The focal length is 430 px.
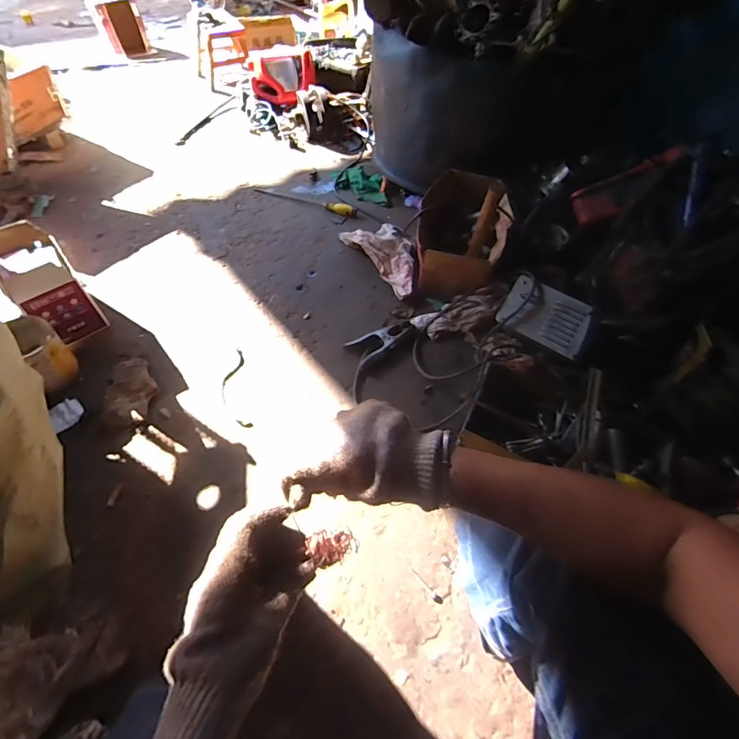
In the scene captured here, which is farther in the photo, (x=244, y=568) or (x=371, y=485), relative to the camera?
(x=371, y=485)

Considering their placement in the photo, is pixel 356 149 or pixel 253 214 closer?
pixel 253 214

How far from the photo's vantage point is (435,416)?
3.260 feet

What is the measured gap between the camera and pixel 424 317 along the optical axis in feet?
3.658

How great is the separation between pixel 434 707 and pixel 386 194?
4.318 ft

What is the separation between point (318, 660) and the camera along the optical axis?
724 millimetres

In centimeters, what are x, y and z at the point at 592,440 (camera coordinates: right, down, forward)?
(41.7, 13.0, 79.7)

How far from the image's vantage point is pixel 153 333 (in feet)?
3.743

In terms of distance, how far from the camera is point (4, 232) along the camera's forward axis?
1.046 meters

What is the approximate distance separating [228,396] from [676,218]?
103.0 centimetres

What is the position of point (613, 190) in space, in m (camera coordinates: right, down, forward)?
(0.582, -0.430, 0.974)

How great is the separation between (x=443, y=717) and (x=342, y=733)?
15.5 cm

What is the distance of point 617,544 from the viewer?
1.044 ft

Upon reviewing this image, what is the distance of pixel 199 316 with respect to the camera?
117.5 cm

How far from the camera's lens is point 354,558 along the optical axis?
808 mm

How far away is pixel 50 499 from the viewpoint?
2.494 feet

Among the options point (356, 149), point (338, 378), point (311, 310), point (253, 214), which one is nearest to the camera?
point (338, 378)

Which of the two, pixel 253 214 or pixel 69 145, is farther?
pixel 69 145

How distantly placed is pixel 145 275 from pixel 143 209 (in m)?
0.330

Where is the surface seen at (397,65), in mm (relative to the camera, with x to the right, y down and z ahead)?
(81, -888, 1177)

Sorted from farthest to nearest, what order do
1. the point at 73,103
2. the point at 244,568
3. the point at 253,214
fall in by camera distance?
1. the point at 73,103
2. the point at 253,214
3. the point at 244,568

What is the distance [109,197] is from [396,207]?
0.987m

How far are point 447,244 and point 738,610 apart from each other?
3.741 feet
